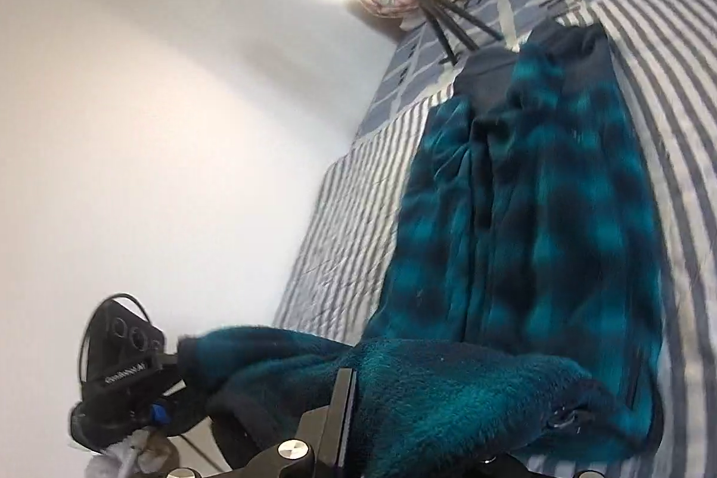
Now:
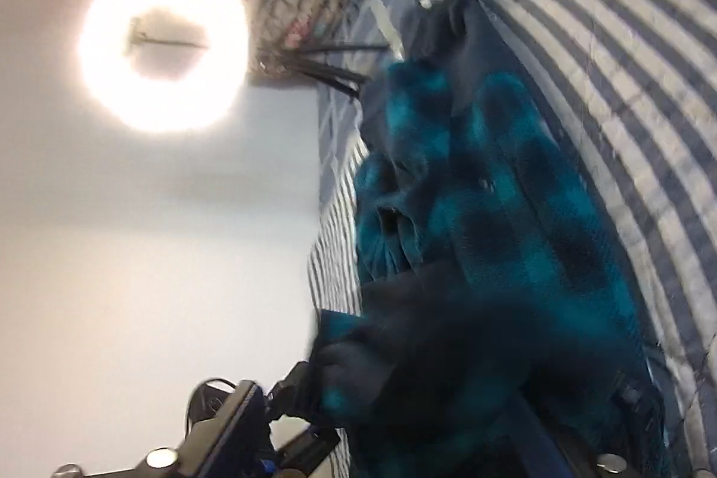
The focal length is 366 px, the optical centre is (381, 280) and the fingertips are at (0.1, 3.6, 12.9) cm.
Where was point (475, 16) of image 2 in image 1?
[604, 48]
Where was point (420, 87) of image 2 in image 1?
[544, 66]
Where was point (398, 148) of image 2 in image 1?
[520, 86]
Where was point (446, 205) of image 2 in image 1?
[550, 132]
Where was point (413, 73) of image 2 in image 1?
[542, 55]
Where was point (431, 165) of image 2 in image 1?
[543, 105]
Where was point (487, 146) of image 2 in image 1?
[586, 114]
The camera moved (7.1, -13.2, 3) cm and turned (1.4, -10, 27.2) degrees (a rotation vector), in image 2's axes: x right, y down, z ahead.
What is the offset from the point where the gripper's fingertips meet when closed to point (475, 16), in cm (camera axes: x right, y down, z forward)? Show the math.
In image 1: (604, 48)
Lens distortion: too large to triangulate
Estimated depth ≈ 22.0 cm
Right of the camera ≈ 7.2 cm
Down from the camera ≈ -20.2 cm
From the fingertips = (right, down, depth) − fingertips = (7.2, -20.2, 22.0) − (0.1, 3.6, 12.9) = (7.1, -23.8, 9.1) cm
Between the fingers? no
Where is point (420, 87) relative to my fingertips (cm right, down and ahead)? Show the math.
In image 1: (544, 66)
Lens distortion: too large to triangulate
Estimated depth ≈ 26.1 cm
Right of the camera ≈ 3.1 cm
Down from the camera ≈ -15.3 cm
From the fingertips = (right, down, depth) − fingertips = (3.1, -15.3, 26.1) − (0.1, 3.6, 12.9) = (3.0, -18.9, 13.2) cm
Between the fingers? no
